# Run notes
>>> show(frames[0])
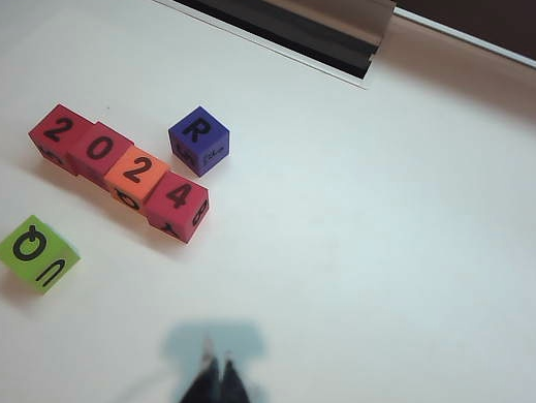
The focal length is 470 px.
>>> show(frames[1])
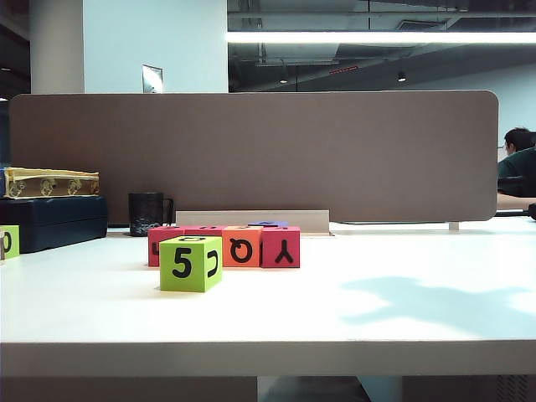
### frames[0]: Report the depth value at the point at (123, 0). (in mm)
It's 683 mm away.

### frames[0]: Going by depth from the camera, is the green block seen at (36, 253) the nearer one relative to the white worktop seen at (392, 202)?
Yes

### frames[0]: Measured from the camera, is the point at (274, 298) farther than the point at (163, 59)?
No

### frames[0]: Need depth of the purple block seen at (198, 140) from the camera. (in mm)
Estimated at 534 mm.

